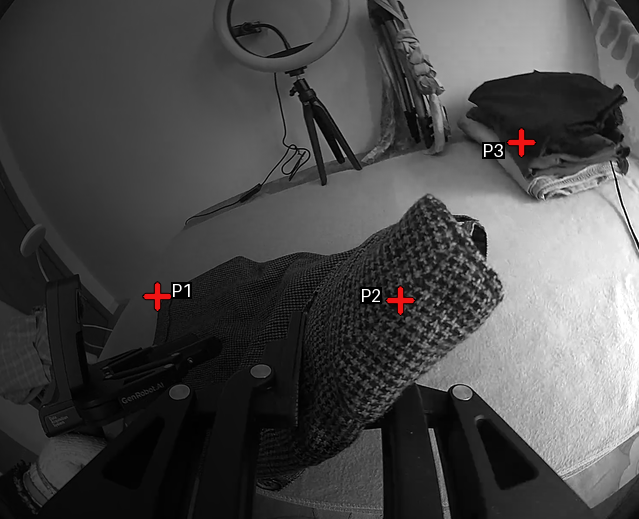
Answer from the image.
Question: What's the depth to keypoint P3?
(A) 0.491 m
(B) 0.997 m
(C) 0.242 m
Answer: C

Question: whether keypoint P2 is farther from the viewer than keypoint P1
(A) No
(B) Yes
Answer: A

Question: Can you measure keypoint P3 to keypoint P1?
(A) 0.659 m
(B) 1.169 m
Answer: A

